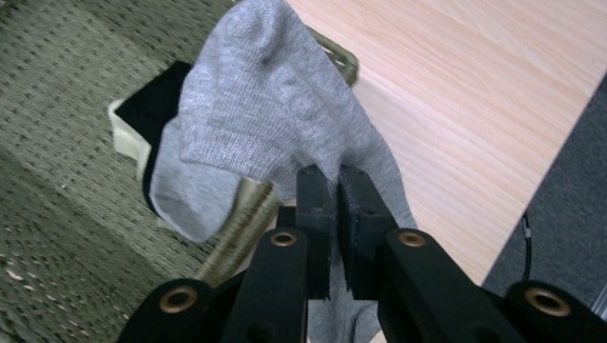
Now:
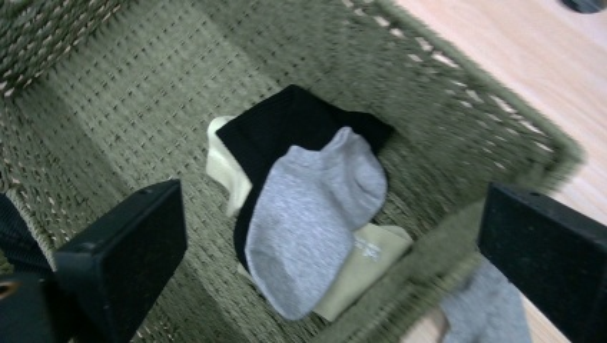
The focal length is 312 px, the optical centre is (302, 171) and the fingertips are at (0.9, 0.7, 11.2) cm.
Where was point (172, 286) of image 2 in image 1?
[102, 255]
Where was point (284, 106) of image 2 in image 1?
[172, 80]
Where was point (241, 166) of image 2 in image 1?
[141, 135]
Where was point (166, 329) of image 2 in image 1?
[104, 292]
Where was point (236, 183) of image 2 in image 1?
[141, 150]
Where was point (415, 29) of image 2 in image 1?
out of view
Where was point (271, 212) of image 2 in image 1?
[171, 165]
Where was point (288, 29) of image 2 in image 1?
[167, 16]
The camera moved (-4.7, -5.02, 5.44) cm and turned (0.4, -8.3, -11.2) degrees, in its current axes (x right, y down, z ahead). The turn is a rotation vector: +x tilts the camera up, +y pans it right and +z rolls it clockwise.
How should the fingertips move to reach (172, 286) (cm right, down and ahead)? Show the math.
Same point in image 1: (102, 255)
Lens distortion: small
Without the rotation = (102, 255) rotated by (-0.4, 8.3, 11.2) degrees = (149, 217)
Disparity in y = 217 − 286 = -69 px
Pixels from centre = 217 − 171 = 46 px
Depth = (focal length × move down − pixels from centre × move ahead) / disparity = (312 × (-5.02) − 46 × 5.44) / (-69) = (-1566.24 − 250.24) / (-69) = -1816.48 / (-69) = 26.3 cm
Right of the camera ≈ -11.1 cm
Down from the camera ≈ 9.9 cm
Offset = (right, down, depth) − fingertips = (-11.1, 9.9, 26.3) − (0.9, 0.7, 11.2) = (-12.0, 9.2, 15.1) cm
Between the fingers? no
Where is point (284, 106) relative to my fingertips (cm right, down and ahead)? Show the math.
Same point in image 1: (172, 80)
Lens distortion: small
Without the rotation = (172, 80) rotated by (-0.4, 8.3, 11.2) degrees = (241, 68)
Disparity in x = 241 − 284 = -43 px
Pixels from centre = 241 − 302 = -61 px
Depth = (focal length × move right − pixels from centre × move ahead) / disparity = (312 × (-4.7) − (-61) × 5.44) / (-43) = (-1466.4 − (-331.84)) / (-43) = -1134.56 / (-43) = 26.4 cm
Right of the camera = (x − centre x) × depth / focal length = (284 − 302) × 26.4 / 312 = -1.5 cm
Down from the camera = (y − centre y) × depth / focal length = (106 − 171) × 26.4 / 312 = -5.5 cm
Offset = (right, down, depth) − fingertips = (-1.5, -5.5, 26.4) − (0.9, 0.7, 11.2) = (-2.4, -6.2, 15.2) cm
Between the fingers? no
